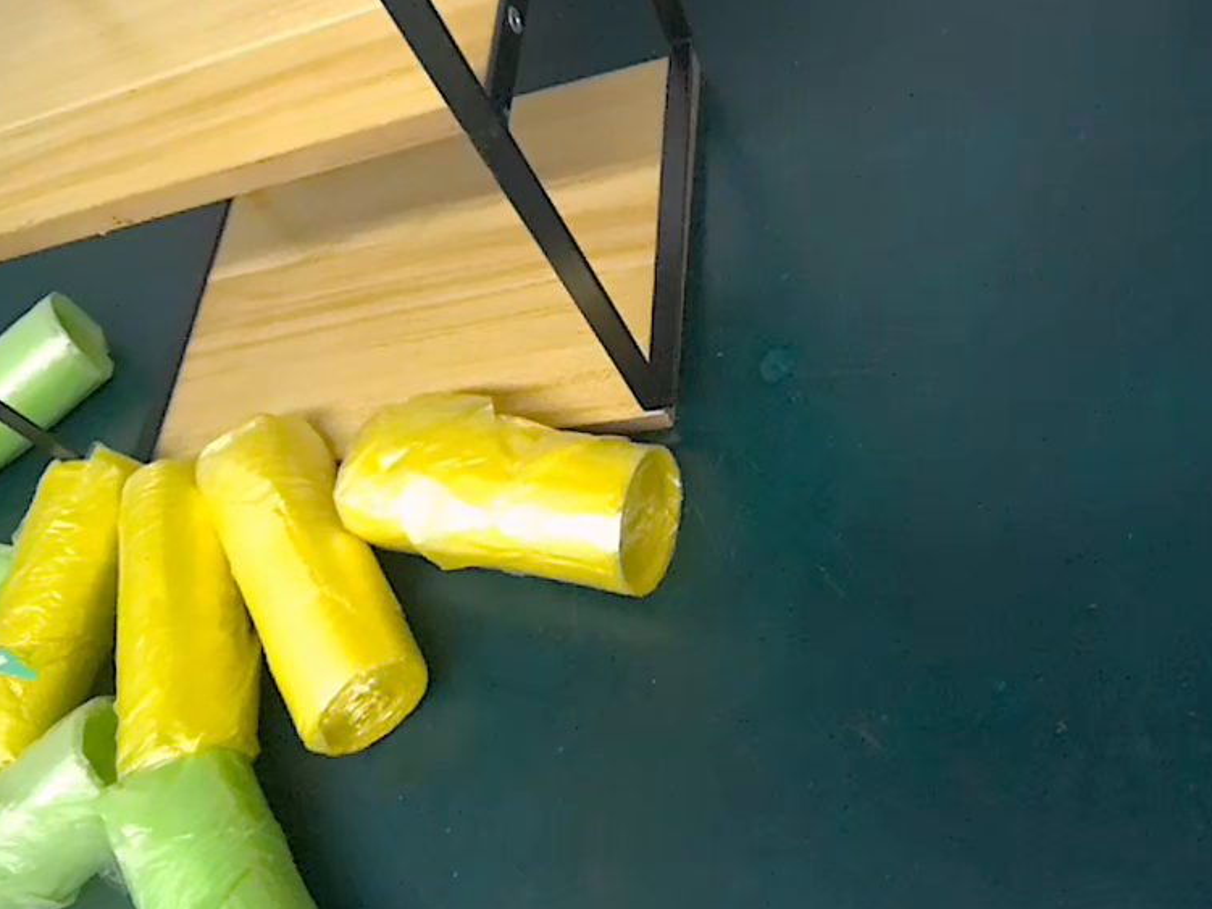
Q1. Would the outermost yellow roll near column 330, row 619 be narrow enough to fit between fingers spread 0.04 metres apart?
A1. no

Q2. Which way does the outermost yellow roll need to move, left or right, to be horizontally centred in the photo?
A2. right

